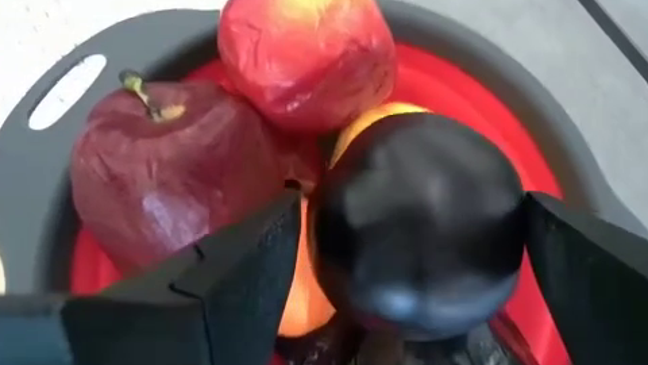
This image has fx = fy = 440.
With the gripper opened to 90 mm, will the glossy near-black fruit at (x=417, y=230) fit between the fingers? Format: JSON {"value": true}
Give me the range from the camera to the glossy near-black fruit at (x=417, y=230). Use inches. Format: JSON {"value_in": 3.9}
